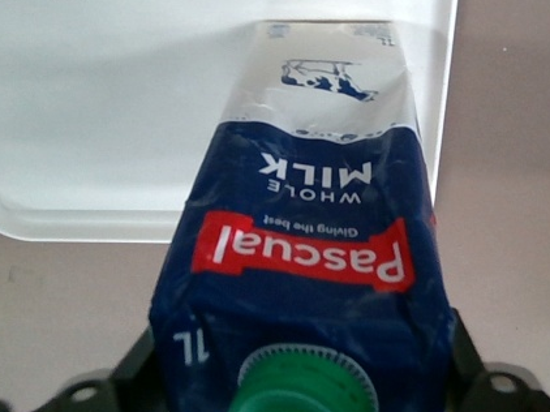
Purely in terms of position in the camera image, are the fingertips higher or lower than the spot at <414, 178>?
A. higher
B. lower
B
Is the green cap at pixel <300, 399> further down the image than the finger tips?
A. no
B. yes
B
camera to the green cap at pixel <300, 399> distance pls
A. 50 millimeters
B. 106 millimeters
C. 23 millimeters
B
